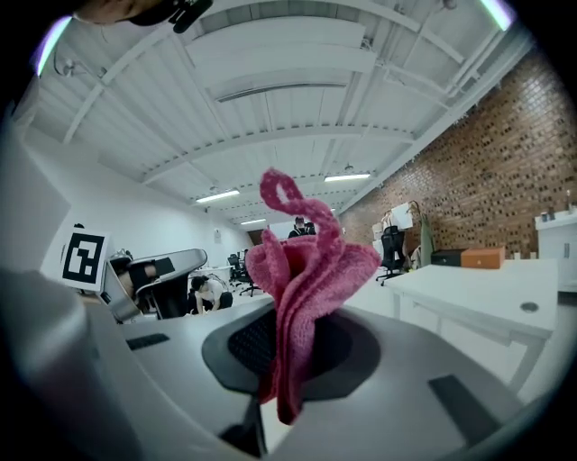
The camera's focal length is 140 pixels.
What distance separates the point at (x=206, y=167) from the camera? The depth is 242.2 centimeters.
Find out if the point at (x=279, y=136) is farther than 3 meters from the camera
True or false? false
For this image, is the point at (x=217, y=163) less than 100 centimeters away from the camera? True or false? false
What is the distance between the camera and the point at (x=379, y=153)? It's roughly 266.8 centimeters from the lens.
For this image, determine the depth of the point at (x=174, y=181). Its depth is about 251.9 centimeters.
